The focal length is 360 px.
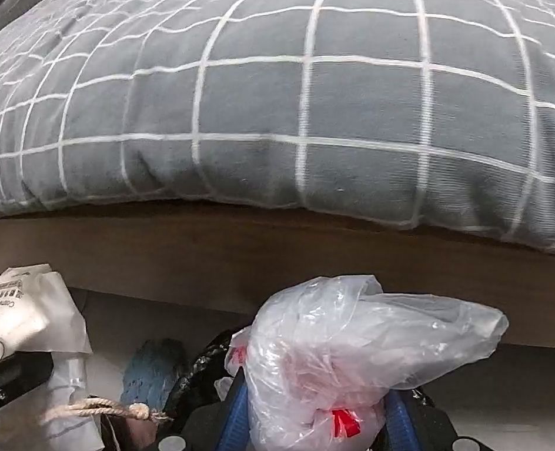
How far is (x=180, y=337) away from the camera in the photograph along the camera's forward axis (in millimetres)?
630

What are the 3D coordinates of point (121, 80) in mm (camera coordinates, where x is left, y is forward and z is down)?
(87, 177, -82)

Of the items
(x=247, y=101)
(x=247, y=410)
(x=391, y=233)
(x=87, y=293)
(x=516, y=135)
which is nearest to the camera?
(x=247, y=410)

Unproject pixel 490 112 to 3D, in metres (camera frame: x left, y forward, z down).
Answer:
(-0.084, 0.125, -0.050)

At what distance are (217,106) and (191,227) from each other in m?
0.106

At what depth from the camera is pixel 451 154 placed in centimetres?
12.9

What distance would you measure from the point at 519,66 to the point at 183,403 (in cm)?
38.5

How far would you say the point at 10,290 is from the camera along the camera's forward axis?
0.137 m

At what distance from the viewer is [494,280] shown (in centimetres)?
20.7

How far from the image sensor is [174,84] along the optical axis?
164mm

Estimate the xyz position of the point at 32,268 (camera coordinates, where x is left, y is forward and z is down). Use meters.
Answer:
(0.130, 0.158, 0.016)

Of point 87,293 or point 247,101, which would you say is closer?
point 247,101

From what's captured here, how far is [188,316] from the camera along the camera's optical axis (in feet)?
2.140

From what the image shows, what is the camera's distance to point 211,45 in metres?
0.163

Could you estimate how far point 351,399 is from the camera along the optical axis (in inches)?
3.47

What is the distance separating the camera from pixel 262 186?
0.530ft

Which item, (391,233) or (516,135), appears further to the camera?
(391,233)

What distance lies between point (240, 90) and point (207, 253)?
0.145 m

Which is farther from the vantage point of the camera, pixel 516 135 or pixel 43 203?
pixel 43 203

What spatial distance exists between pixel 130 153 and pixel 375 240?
5.68 inches

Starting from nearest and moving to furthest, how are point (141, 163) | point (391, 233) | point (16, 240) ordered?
point (141, 163), point (391, 233), point (16, 240)

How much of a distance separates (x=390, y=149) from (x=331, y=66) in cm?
4.4

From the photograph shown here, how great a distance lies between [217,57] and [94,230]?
188 millimetres
